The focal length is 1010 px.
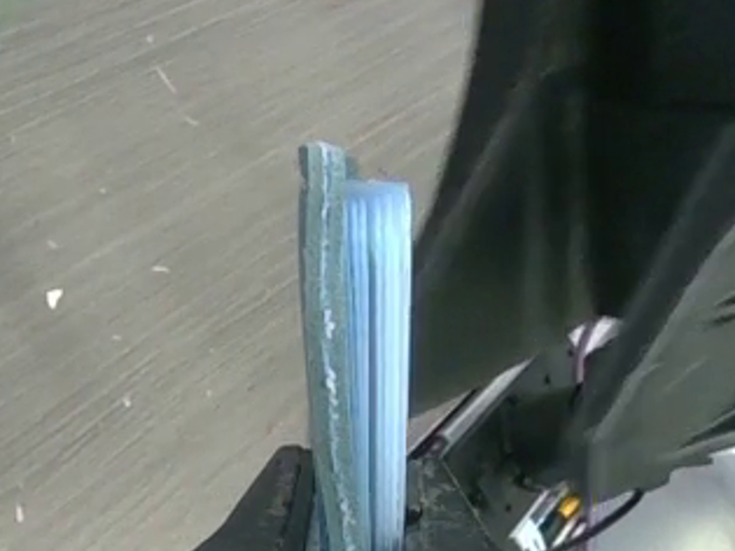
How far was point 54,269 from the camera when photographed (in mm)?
498

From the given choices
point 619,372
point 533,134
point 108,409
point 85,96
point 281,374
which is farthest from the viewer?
point 281,374

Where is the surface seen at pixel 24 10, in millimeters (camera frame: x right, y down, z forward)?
(-177, -136, 529)

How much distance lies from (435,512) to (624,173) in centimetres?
12.5

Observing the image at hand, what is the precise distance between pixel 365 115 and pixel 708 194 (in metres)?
0.536

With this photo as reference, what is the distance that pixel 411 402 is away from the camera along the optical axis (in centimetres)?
18.8

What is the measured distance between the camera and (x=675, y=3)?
8.00 inches

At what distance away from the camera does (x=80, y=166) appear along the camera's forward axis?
1.721 ft

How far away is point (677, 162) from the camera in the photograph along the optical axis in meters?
0.208

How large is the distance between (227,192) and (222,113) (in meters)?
0.050

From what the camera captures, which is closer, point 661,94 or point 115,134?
point 661,94

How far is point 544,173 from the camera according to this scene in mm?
207

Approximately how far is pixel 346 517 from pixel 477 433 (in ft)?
1.882

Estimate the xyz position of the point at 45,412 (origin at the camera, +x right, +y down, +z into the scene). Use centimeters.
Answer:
(-15.2, 6.5, 47.2)

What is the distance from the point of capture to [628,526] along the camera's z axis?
75.5 centimetres

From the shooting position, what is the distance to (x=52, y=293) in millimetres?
493

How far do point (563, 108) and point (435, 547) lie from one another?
129mm

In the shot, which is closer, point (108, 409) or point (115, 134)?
point (108, 409)

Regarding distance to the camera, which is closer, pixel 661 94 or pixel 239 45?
pixel 661 94

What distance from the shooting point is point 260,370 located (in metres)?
0.564

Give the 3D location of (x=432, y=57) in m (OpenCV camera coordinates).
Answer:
(0.048, -0.159, 0.754)

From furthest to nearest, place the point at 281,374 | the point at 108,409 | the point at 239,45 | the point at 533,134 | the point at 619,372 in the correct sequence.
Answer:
the point at 239,45 > the point at 281,374 > the point at 108,409 > the point at 533,134 > the point at 619,372

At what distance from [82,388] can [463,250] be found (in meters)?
0.343
